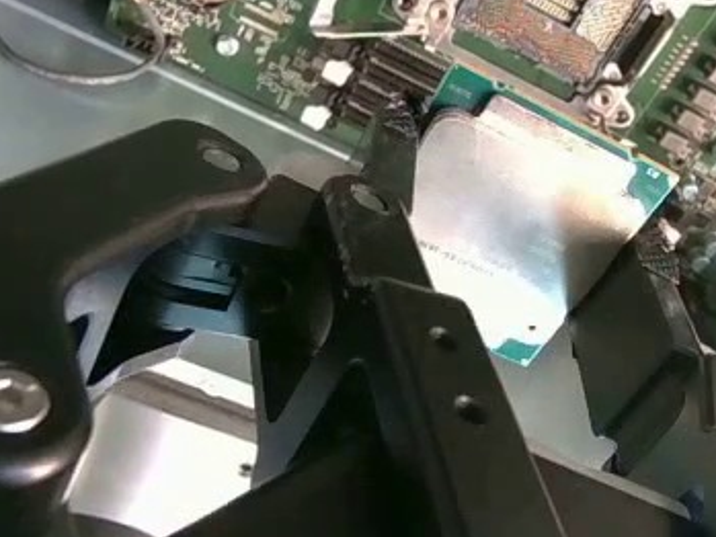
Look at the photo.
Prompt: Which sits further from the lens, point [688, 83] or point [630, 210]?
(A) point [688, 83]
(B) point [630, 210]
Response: (A) point [688, 83]

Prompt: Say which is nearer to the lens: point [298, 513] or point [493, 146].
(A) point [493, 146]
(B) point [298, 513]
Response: (B) point [298, 513]

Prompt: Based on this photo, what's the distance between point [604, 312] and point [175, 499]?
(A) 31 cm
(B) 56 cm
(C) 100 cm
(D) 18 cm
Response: (A) 31 cm

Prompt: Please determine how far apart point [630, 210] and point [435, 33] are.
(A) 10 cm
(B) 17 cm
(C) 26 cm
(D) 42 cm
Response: (B) 17 cm

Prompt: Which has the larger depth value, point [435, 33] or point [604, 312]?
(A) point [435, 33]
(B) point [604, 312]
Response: (A) point [435, 33]

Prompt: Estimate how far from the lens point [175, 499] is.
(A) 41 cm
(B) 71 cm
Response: (A) 41 cm

